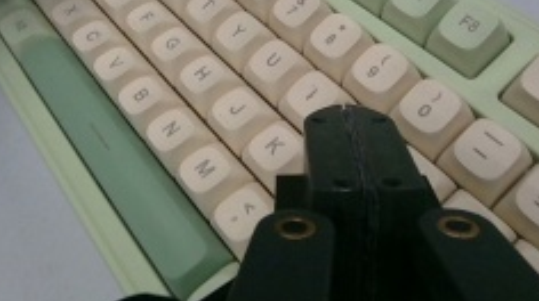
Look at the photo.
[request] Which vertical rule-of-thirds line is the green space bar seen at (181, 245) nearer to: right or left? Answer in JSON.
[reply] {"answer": "left"}
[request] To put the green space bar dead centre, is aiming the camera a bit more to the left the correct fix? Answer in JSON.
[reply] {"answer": "yes"}
